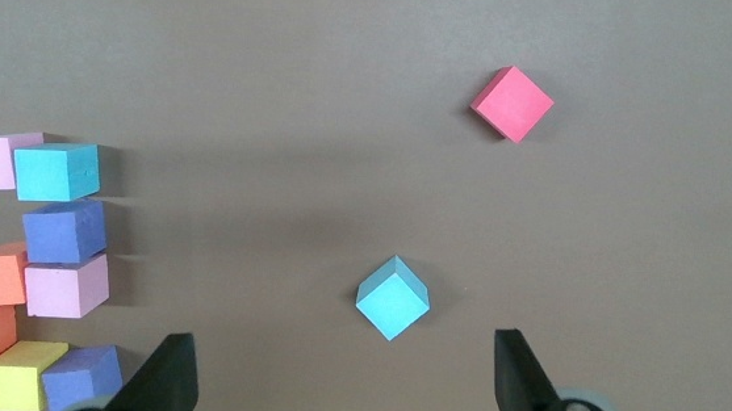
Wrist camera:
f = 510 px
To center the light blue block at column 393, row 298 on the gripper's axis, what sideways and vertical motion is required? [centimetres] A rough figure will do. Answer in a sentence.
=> In the gripper's own frame, pointing the fingers straight at the light blue block at column 393, row 298 calls for a shift of 3 centimeters right and 15 centimeters down.
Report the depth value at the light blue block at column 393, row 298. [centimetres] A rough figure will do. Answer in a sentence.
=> The light blue block at column 393, row 298 appears at a camera distance of 57 centimeters.
